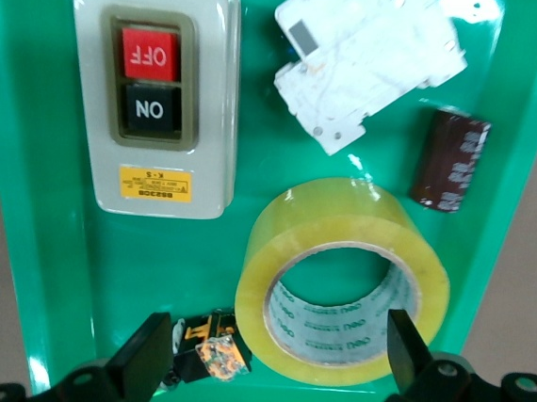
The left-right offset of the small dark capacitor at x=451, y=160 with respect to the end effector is 84 mm right.
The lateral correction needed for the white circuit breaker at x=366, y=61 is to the right.
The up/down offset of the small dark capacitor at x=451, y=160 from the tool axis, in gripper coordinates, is 70 mm up.
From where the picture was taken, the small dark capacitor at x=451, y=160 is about 183 mm away.
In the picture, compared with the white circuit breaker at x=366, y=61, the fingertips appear lower.
